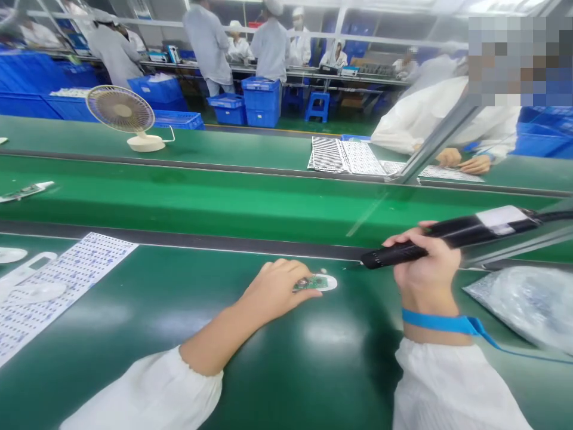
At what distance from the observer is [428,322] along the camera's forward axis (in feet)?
0.738

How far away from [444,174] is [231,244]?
0.802m

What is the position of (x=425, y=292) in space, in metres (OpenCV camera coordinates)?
(0.170, 0.125, 0.226)

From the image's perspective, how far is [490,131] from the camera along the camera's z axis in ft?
2.505

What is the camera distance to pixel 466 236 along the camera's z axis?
0.221 metres

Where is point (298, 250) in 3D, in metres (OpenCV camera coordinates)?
(0.027, 0.104, 0.410)

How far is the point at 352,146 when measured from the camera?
2.573 feet

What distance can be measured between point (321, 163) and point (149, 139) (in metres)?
0.640

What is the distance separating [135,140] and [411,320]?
98.5cm

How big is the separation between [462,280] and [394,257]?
23.0 centimetres

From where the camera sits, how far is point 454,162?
2.148 ft

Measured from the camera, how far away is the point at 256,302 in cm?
25.6

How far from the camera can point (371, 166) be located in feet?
2.190

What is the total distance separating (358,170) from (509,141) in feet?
2.173

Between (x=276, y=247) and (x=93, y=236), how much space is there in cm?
38.6

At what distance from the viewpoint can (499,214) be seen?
0.197m

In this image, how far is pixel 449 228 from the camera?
231 mm

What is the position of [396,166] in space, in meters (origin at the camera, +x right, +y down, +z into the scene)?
(0.407, -0.238, 0.675)
